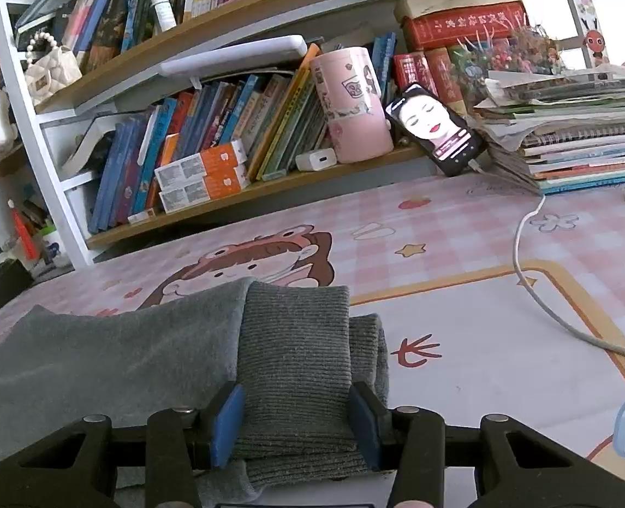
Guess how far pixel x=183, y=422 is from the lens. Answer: roughly 8.3 cm
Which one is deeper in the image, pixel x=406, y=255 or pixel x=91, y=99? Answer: pixel x=91, y=99
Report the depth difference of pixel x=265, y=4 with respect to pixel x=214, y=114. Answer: roughly -11.2 cm
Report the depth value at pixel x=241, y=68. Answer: roughly 59.0 cm
